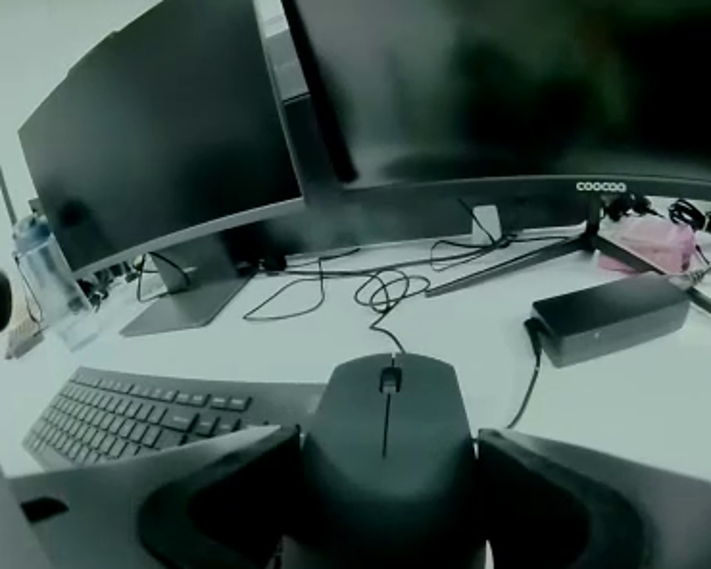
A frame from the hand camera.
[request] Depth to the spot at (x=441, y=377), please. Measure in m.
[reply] 0.106 m
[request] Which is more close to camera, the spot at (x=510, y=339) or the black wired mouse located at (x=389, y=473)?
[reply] The black wired mouse located at (x=389, y=473)
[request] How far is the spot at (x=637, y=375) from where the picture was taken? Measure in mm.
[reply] 144 mm
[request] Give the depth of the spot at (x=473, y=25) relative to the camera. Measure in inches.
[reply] 7.4 in
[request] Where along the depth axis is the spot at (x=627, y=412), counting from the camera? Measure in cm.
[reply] 12.7 cm
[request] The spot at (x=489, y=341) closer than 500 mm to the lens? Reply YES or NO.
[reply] YES
